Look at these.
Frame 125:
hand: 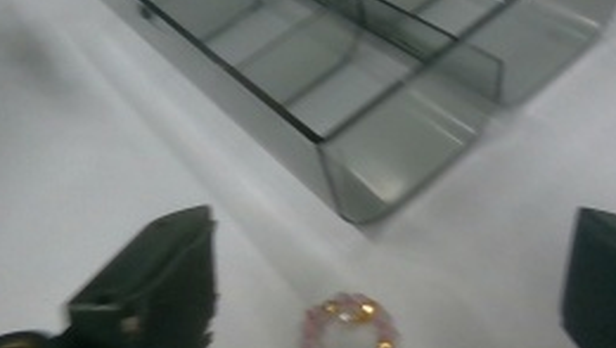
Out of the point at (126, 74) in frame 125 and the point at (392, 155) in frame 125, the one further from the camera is the point at (126, 74) in frame 125.
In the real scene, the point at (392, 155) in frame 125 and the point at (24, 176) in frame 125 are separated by 13.9 centimetres, point to point.
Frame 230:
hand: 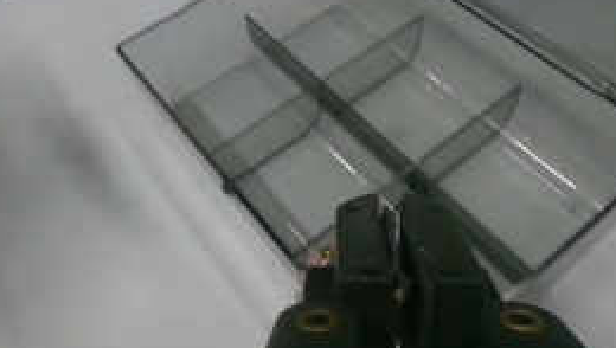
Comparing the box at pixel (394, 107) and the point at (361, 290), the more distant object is the box at pixel (394, 107).
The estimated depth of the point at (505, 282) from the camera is 18.2 centimetres.
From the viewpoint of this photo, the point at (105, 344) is 20.1 centimetres away.
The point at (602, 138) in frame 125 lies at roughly 15.0 centimetres from the camera.
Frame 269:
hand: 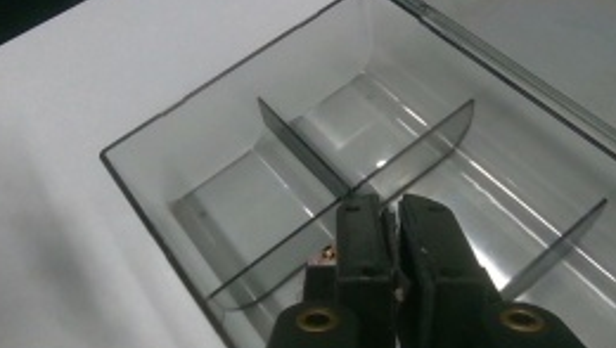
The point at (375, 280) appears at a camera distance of 7.8 centimetres.
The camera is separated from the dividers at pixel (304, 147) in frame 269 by 19.7 centimetres.
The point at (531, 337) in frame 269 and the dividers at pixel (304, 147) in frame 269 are 14.0 centimetres apart.
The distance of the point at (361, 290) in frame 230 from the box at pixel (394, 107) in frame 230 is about 17.4 centimetres.
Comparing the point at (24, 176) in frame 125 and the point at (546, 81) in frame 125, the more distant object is the point at (24, 176) in frame 125.
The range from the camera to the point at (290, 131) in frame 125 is 12.5 centimetres.
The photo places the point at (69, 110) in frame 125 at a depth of 21.8 centimetres.
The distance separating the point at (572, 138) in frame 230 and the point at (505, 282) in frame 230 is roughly 7.6 centimetres.
